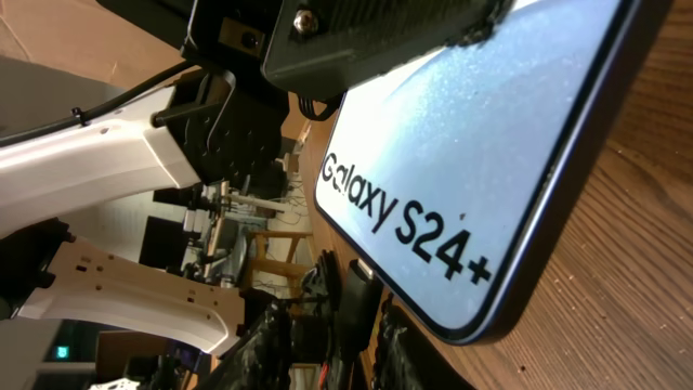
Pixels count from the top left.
Alignment to the phone at 470,133, two components please: lateral and vertical. Give it in centimetres. No need to be exact. Digits only. Positive means right and up.
+2, +6
